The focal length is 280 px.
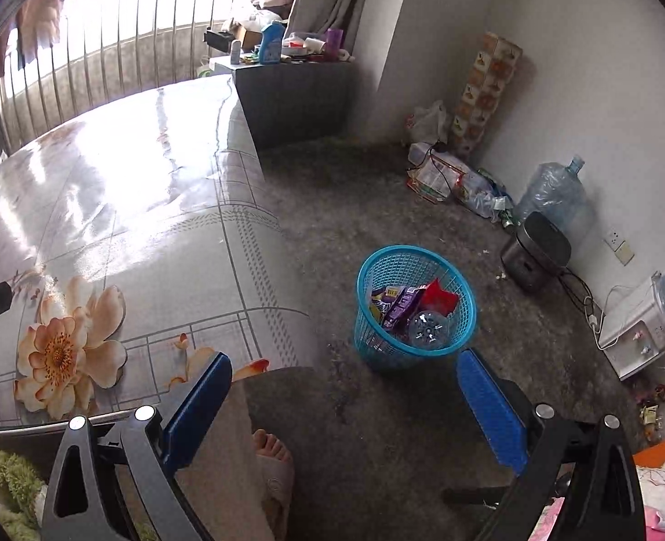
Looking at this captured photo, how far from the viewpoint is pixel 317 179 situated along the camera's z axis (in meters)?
1.07

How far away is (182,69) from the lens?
5.170 feet

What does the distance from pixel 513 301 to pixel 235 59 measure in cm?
139.4

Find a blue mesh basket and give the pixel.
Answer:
[381,335]

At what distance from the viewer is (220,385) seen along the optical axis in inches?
3.72

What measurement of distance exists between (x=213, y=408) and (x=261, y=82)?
3.699 feet

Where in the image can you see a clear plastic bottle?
[427,329]

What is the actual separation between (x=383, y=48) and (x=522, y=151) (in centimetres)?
86.2

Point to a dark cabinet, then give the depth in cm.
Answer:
(294, 98), 102.7 cm

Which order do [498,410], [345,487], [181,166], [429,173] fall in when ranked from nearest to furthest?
[498,410] → [181,166] → [345,487] → [429,173]

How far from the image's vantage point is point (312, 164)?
1.14 metres

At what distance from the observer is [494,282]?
884 millimetres

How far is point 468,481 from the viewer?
0.47 meters

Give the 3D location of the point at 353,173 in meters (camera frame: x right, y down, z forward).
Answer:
(0.086, -0.409, 1.138)

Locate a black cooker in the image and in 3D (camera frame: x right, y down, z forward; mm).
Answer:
(534, 250), at (682, -71, 771)

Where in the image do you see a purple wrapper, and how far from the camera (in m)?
[400,306], 0.539 m

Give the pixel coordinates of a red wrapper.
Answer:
(441, 296)

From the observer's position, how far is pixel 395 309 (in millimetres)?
545

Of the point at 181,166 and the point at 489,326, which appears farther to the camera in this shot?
the point at 489,326

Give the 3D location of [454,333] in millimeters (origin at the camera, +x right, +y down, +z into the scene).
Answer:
(256, 132, 539)

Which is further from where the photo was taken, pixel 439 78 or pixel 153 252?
pixel 439 78

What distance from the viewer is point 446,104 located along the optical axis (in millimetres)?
1250

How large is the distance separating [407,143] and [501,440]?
4.992 feet
